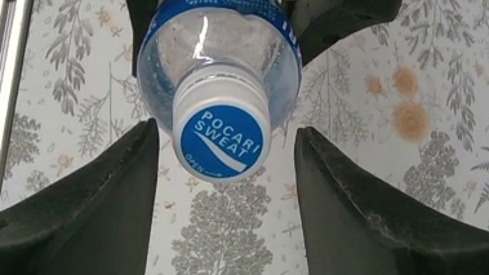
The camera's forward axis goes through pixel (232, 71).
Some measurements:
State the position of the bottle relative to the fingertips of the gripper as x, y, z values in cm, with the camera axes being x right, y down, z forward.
(-0.2, -2.4, 2.4)
